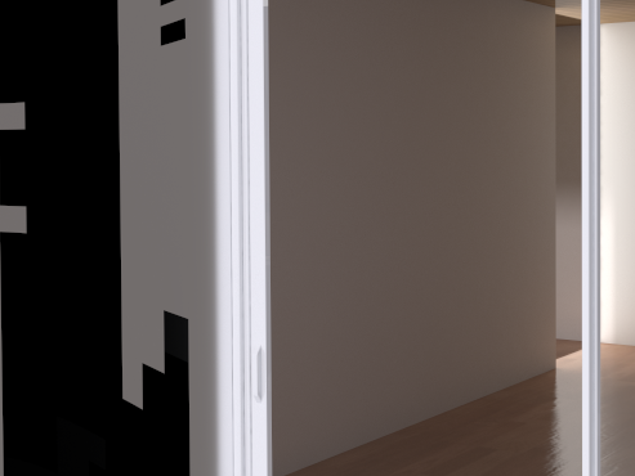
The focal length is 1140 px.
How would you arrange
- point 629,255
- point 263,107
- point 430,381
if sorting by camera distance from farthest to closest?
point 629,255
point 430,381
point 263,107

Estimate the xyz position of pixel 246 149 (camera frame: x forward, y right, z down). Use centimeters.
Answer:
(347, -21, -27)

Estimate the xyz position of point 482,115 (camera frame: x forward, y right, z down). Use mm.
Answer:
(7459, 1088, -812)

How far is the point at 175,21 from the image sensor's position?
358 cm

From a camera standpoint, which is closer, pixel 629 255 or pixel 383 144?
pixel 383 144

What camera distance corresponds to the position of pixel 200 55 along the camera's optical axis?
3526 millimetres

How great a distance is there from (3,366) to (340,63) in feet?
8.91

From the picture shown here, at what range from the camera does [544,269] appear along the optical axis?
8.31 meters

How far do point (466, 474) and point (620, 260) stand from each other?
13.5 ft

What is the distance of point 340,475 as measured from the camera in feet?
19.3

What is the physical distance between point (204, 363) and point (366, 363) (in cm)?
295

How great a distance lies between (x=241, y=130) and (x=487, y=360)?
4.53 meters

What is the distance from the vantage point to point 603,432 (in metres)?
6.58

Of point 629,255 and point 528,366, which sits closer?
point 528,366

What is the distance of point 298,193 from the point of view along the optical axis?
5897 mm

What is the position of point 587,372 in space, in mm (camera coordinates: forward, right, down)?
(2865, 684, 341)

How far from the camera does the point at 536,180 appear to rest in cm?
815

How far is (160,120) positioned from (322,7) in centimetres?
256

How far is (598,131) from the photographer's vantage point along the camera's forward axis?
9.31 feet

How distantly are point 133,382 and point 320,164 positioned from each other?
8.15 feet

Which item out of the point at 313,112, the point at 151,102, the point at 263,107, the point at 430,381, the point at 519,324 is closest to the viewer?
the point at 263,107

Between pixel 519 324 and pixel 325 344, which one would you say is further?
pixel 519 324

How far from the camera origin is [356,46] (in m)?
6.26
